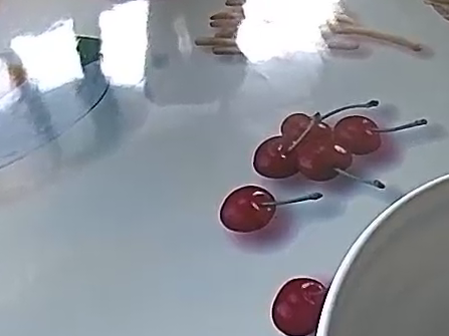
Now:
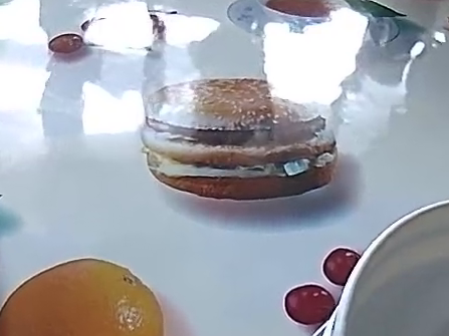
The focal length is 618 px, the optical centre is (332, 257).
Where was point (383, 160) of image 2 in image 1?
out of view
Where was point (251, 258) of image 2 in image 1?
out of view
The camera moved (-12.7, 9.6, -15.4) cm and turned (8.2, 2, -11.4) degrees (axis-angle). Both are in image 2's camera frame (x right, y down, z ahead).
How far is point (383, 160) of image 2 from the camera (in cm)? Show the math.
Same point in image 1: out of view, so can't triangulate
Depth by eye ≈ 30.8 cm
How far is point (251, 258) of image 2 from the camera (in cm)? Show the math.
Same point in image 1: out of view, so can't triangulate
Depth by eye ≈ 25.2 cm
